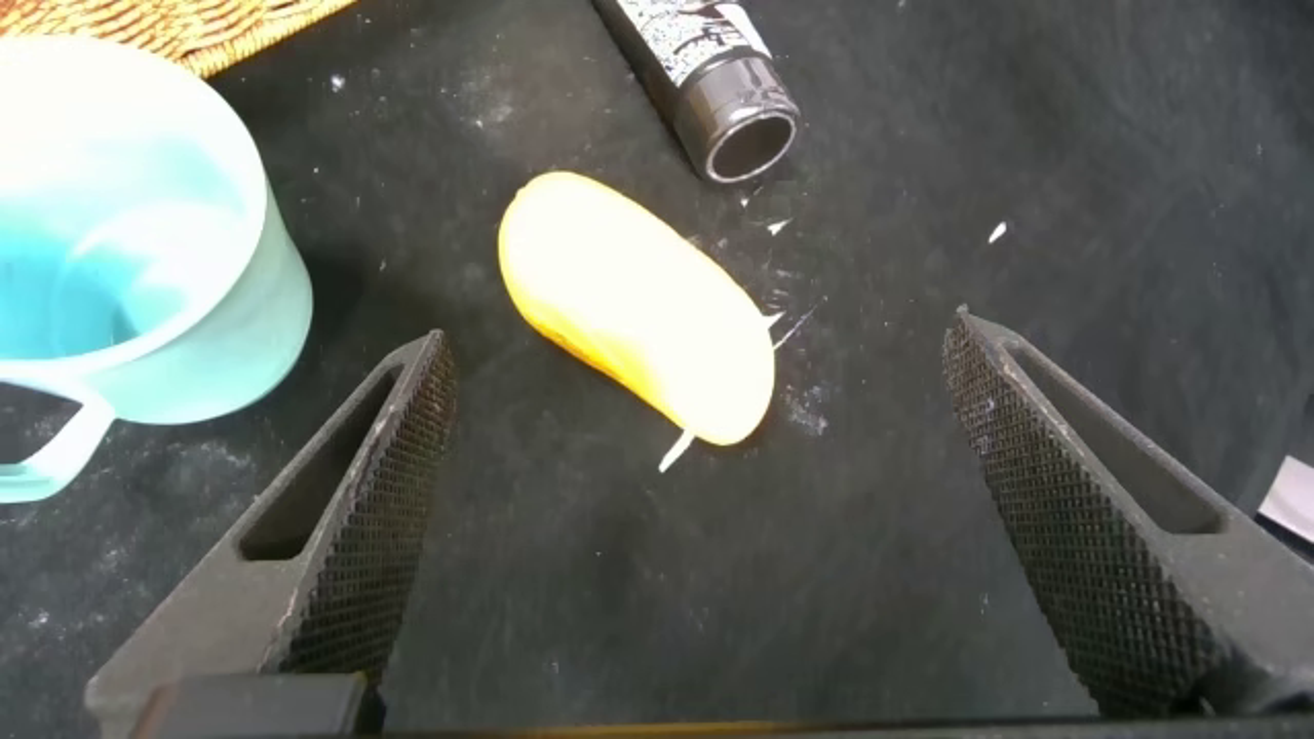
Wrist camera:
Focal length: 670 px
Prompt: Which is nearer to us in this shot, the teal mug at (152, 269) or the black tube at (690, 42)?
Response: The teal mug.

